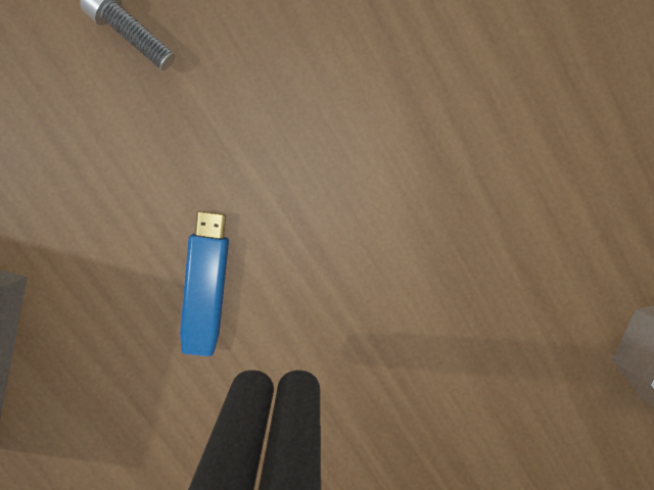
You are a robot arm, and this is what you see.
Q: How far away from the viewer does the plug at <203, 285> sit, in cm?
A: The distance between the lens and the plug at <203, 285> is 12.8 cm.
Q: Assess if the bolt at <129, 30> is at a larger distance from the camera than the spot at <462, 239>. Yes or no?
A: No
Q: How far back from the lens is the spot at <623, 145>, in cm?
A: The camera is separated from the spot at <623, 145> by 13.4 cm.
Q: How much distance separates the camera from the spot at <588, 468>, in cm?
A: The spot at <588, 468> lies at roughly 15.3 cm from the camera.
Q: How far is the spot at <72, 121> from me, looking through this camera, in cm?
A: The distance between the camera and the spot at <72, 121> comes out to 12.5 cm.
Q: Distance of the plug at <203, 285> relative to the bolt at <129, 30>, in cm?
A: The vector from the bolt at <129, 30> to the plug at <203, 285> has a length of 7.0 cm.
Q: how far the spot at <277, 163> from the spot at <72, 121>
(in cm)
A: Straight-line distance, the spot at <277, 163> to the spot at <72, 121>: 5.8 cm.
